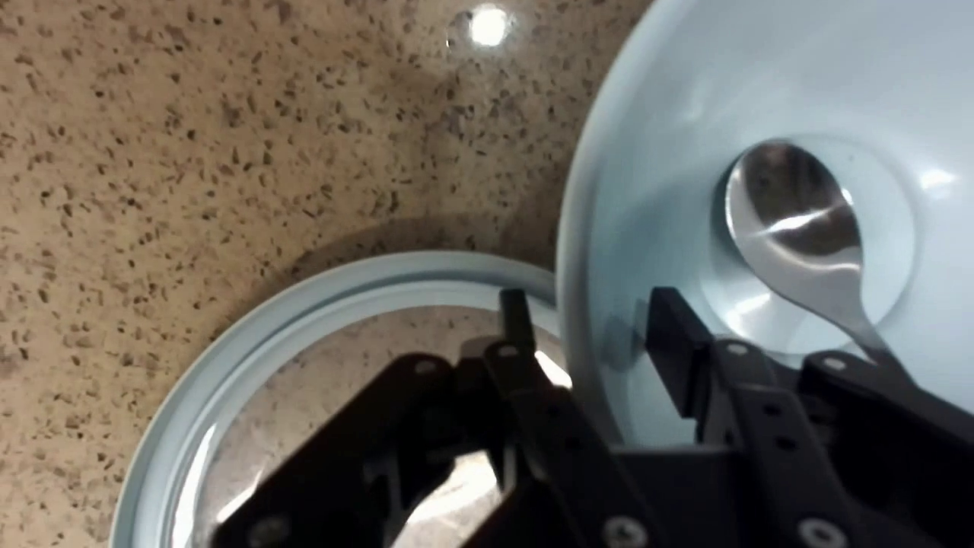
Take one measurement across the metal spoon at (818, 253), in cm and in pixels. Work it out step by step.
True span ≈ 3.7 cm
Edges: (753, 272), (860, 242)
Span in pixels = √((860 − 753)² + (272 − 242)²) = 111 px
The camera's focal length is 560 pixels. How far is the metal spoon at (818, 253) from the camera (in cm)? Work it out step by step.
Distance from the camera = focal length × true span / span in pixels = 560 × 3.7 / 111 = 18.7 cm
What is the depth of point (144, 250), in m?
0.171
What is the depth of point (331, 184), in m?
0.179
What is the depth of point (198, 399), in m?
0.171
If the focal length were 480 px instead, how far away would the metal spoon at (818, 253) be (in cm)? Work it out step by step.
Distance from the camera = focal length × true span / span in pixels = 480 × 3.7 / 111 = 16.0 cm
